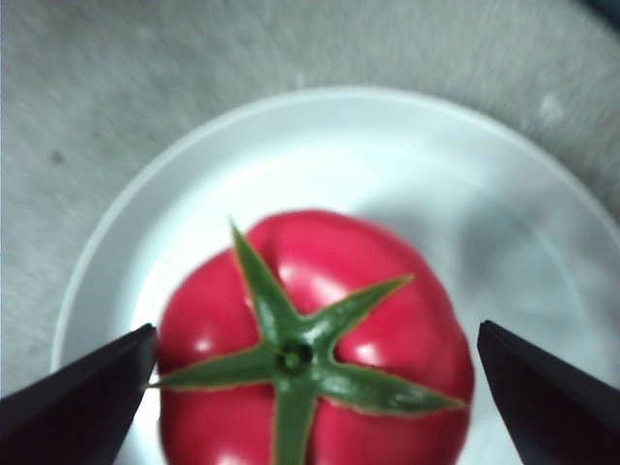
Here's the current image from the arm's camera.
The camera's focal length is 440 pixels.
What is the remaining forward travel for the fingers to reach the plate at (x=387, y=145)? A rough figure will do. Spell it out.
forty-six millimetres
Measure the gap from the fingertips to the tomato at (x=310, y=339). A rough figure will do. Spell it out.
thirty-eight millimetres
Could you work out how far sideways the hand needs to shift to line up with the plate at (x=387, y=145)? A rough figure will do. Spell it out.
right by twenty-three millimetres
